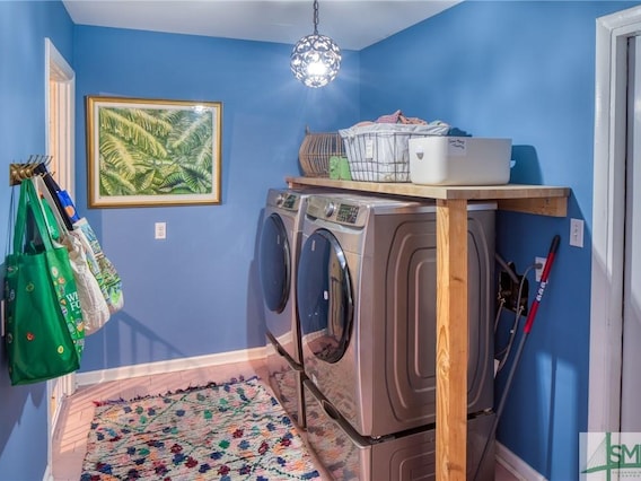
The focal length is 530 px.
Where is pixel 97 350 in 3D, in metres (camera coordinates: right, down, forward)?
(-1.49, 0.74, 3.56)

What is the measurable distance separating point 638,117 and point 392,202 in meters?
0.95

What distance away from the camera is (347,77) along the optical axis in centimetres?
398

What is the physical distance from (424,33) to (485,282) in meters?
1.65

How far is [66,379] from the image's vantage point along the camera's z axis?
3.30 meters

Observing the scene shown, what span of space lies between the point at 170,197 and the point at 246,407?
58.8 inches

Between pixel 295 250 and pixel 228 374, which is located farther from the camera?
pixel 228 374

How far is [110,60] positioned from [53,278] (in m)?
2.17

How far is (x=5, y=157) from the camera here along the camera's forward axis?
1.72 meters

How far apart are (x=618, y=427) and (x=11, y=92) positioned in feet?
8.30

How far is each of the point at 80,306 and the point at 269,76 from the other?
7.93 ft

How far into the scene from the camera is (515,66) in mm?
2403

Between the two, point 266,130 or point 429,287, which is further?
point 266,130

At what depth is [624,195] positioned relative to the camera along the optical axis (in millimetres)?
1939

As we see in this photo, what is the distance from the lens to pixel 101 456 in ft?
8.57

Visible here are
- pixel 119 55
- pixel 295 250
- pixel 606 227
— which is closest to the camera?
pixel 606 227

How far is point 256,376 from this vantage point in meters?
3.61

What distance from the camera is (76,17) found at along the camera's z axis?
10.5 ft

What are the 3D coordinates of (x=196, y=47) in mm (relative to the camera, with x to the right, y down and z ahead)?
(-837, -1305, 3584)

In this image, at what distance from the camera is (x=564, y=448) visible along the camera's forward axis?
7.22 feet

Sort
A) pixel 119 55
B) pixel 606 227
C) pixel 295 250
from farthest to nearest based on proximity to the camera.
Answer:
pixel 119 55, pixel 295 250, pixel 606 227

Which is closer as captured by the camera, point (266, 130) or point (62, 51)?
point (62, 51)

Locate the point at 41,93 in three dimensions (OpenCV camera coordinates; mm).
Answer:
(-1187, -627, 2266)
